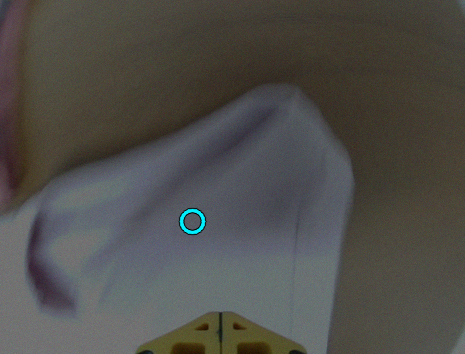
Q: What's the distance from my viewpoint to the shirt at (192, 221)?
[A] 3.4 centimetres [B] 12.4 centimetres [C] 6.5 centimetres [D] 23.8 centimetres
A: [B]
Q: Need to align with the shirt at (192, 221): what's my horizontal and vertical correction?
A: left 1.9 centimetres, up 1.4 centimetres
